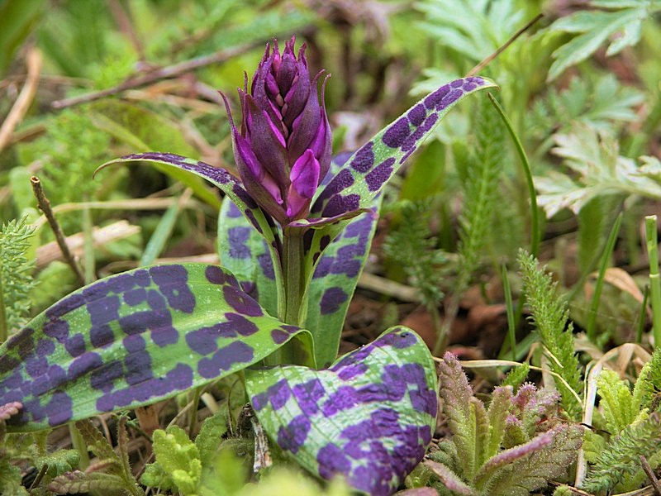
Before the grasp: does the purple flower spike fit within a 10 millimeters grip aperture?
no
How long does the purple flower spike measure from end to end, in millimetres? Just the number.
41
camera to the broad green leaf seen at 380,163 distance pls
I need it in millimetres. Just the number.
249
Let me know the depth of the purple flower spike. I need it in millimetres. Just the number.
239
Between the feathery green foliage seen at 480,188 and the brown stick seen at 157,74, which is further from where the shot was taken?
brown stick
